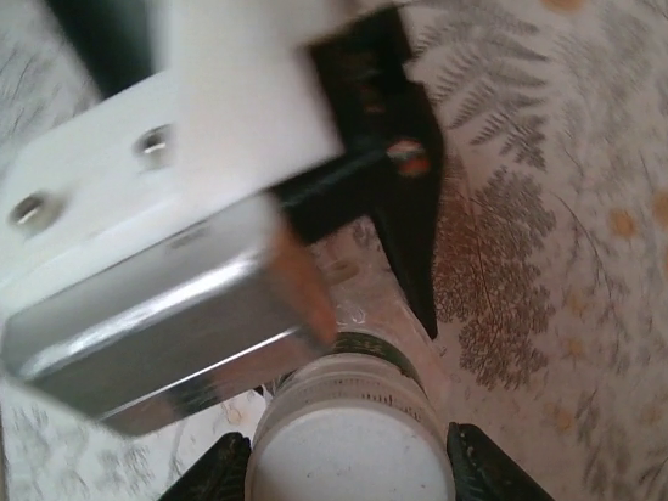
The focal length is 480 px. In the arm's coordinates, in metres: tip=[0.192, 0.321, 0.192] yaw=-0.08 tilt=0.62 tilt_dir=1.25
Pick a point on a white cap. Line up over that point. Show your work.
White cap: at (348, 496)
Where the gripper would land: (347, 452)
Gap right in the image ~ -0.003 m
Gap up in the image ~ -0.004 m
Image right, in the arm's axes = (cos(yaw), sin(yaw)) = (cos(-0.08), sin(-0.08)) = (0.997, -0.080)
Image up, in the arm's axes = (-sin(yaw), cos(yaw)) = (0.080, 0.997)
Move = gap right * image right + gap up * image up = -0.003 * (0.997, -0.080) + (-0.004) * (0.080, 0.997) = (-0.003, -0.004) m
Target = tip + move = (0.192, 0.321) + (-0.003, -0.004) = (0.189, 0.317) m
Distance to move = sqrt((-0.003)**2 + (-0.004)**2) = 0.005 m
Already lined up (within 0.02 m)? 0.005 < 0.02, so yes
